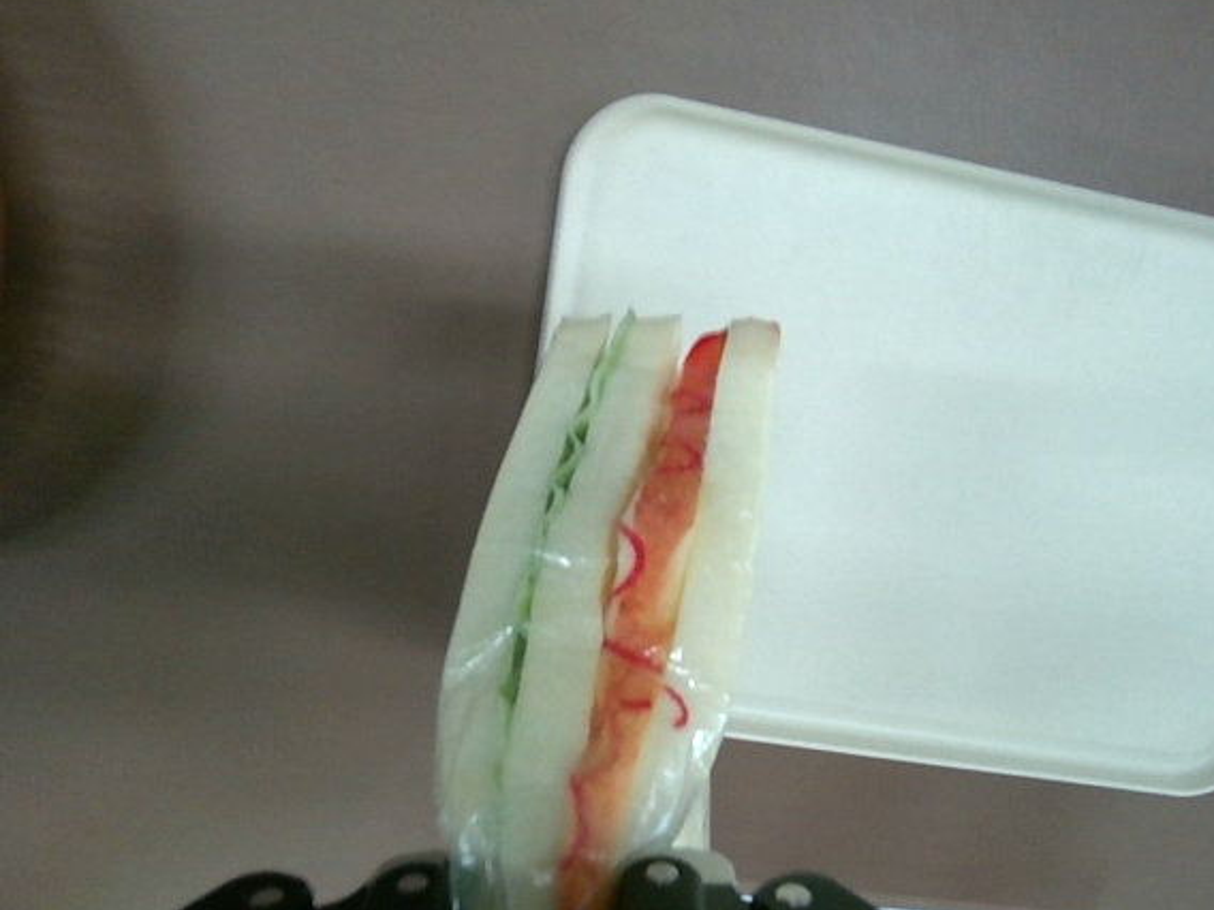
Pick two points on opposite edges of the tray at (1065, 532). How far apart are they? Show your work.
Actual size: about 27.6 cm
Opposite edges: (876, 754), (1006, 175)
Apparent size = sqrt((1006 - 876)^2 + (754 - 175)^2) = 593 px
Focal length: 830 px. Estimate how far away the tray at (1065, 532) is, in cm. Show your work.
Depth = focal length * actual size / apparent size = 830 * 27.6 / 593 = 38.6 cm
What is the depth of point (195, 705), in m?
0.397
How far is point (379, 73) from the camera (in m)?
0.312
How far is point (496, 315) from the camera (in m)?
0.343
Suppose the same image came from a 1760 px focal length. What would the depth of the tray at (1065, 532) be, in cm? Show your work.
Depth = focal length * actual size / apparent size = 1760 * 27.6 / 593 = 81.9 cm
